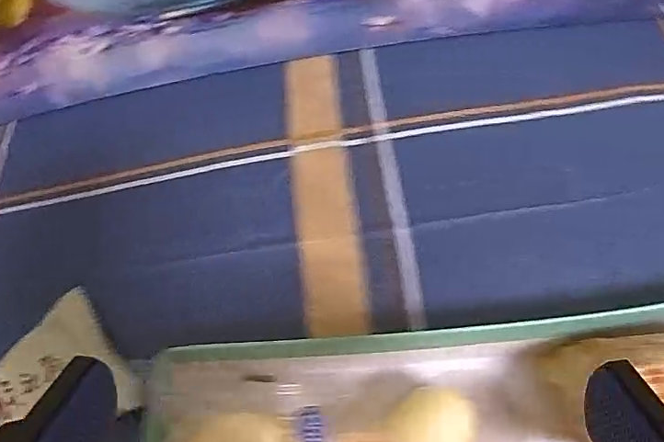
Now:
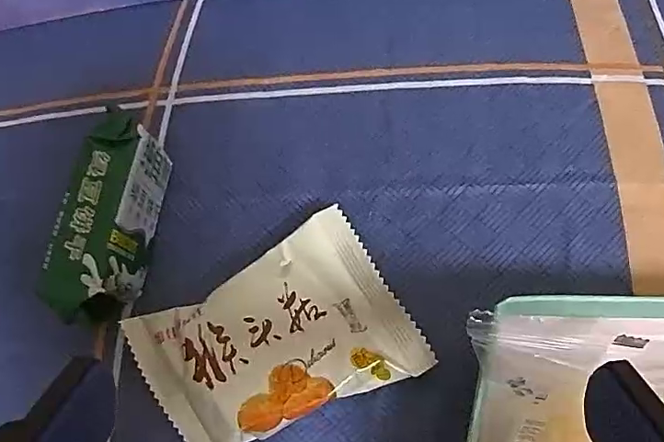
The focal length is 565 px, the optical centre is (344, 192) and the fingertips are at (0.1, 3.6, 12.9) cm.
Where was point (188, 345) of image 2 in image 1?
out of view
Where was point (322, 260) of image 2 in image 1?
[69, 328]
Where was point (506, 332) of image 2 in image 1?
[164, 376]
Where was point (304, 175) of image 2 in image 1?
[70, 263]
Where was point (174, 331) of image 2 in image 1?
out of view
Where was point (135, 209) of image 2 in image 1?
out of view
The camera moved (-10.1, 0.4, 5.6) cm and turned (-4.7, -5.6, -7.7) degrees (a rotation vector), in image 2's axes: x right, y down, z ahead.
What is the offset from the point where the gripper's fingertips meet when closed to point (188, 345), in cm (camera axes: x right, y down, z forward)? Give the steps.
Same point in image 1: out of view, so can't triangulate
Depth ~ 17.7 cm
Right of the camera ~ -5.1 cm
Down from the camera ~ 5.0 cm
From the fingertips = (right, down, depth) - fingertips = (-5.1, 5.0, 17.7) - (0.1, 3.6, 12.9) = (-5.2, 1.4, 4.8) cm
If I closed now, would that point be between the fingertips? no
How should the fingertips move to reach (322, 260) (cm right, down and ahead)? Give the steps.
Same point in image 1: (69, 328)
Lens distortion: too large to triangulate
Depth ~ 18.8 cm
Right of the camera = (x - centre x) * depth / focal length = (322 - 344) * 18.8 / 565 = -0.7 cm
Down from the camera = (y - centre y) * depth / focal length = (260 - 192) * 18.8 / 565 = 2.3 cm
From the fingertips = (right, down, depth) - fingertips = (-0.7, 2.3, 18.8) - (0.1, 3.6, 12.9) = (-0.8, -1.3, 5.9) cm
If I closed now, would that point be between the fingertips? no
